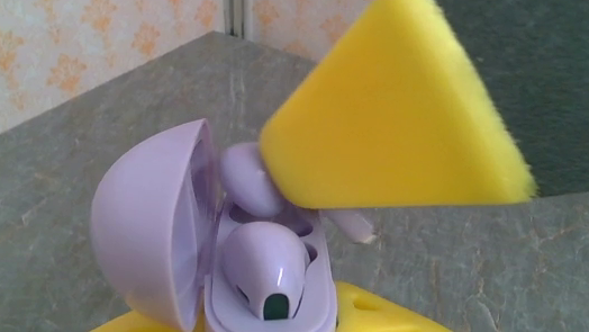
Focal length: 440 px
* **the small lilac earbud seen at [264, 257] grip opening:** 0.013 m.
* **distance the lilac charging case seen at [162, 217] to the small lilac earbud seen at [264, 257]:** 0.015 m.
